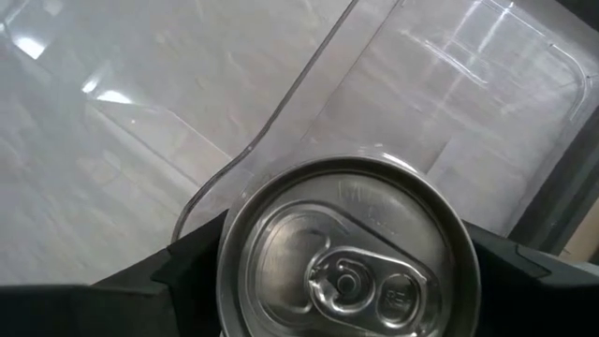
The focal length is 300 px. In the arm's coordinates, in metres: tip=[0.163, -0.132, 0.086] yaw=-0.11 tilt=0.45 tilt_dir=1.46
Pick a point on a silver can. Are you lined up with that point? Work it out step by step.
Silver can: pixel (348, 262)
Where the gripper would land: (334, 219)
Offset right in the image ~ 0.000 m
Offset up in the image ~ -0.008 m
Image right, in the arm's axes = (cos(yaw), sin(yaw)) = (cos(-0.11), sin(-0.11)) = (0.994, -0.110)
Image up, in the arm's axes = (-sin(yaw), cos(yaw)) = (0.110, 0.994)
Move = offset right * image right + offset up * image up = 0.000 * (0.994, -0.110) + (-0.008) * (0.110, 0.994) = (-0.001, -0.008) m
New position = tip + move = (0.163, -0.132) + (-0.001, -0.008) = (0.162, -0.140) m
Length of the move = sqrt((-0.001)**2 + (-0.008)**2) = 0.008 m
Lined up (within 0.02 m)? 0.008 < 0.02, so yes
